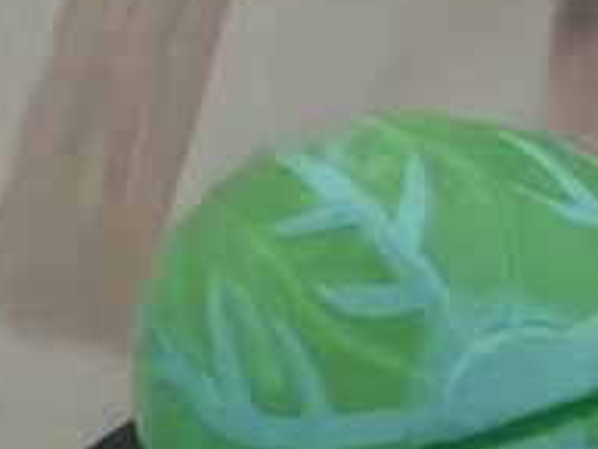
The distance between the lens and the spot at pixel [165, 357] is 3.1 inches.
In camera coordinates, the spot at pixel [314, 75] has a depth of 10.6 inches.
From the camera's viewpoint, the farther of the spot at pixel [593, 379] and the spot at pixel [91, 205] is the spot at pixel [91, 205].
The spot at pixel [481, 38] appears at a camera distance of 10.6 inches.
